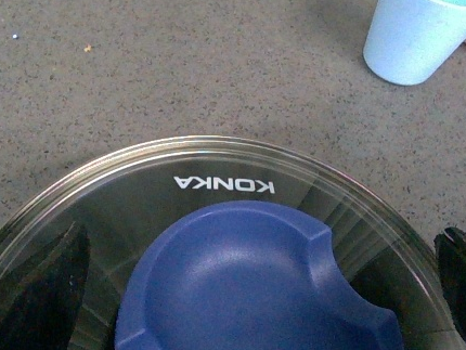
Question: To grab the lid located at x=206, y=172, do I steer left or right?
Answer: left

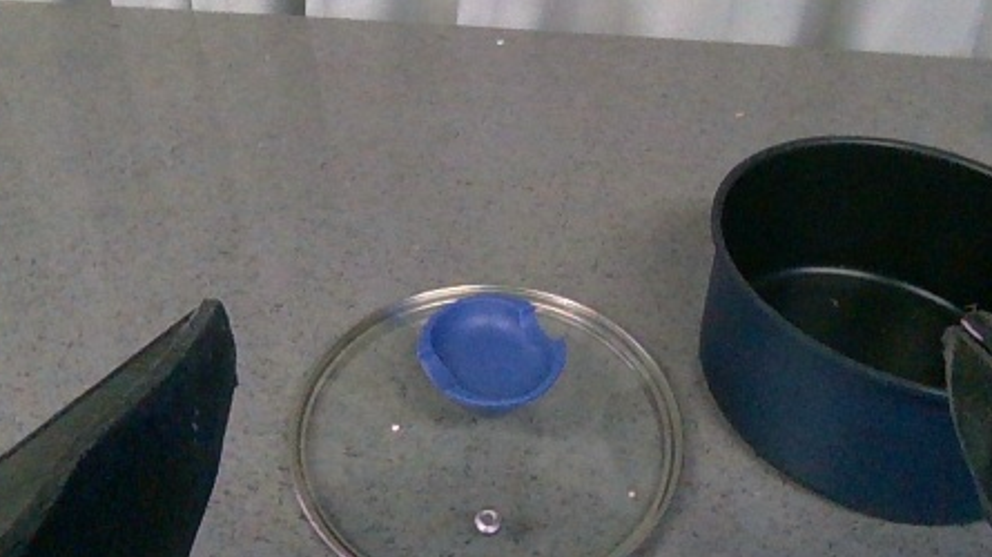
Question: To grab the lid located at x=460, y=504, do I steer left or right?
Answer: left

